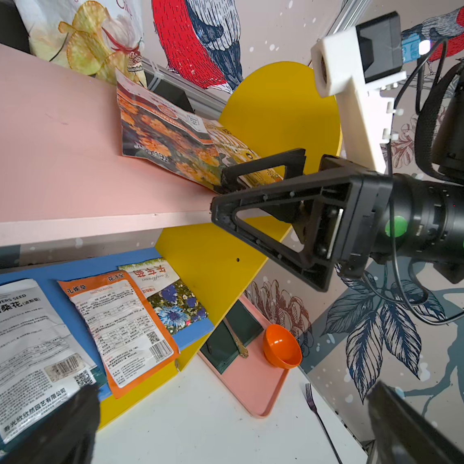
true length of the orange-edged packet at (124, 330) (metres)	0.167
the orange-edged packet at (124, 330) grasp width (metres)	0.093
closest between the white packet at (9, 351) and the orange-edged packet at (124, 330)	white packet
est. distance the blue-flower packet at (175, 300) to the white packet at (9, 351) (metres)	0.236
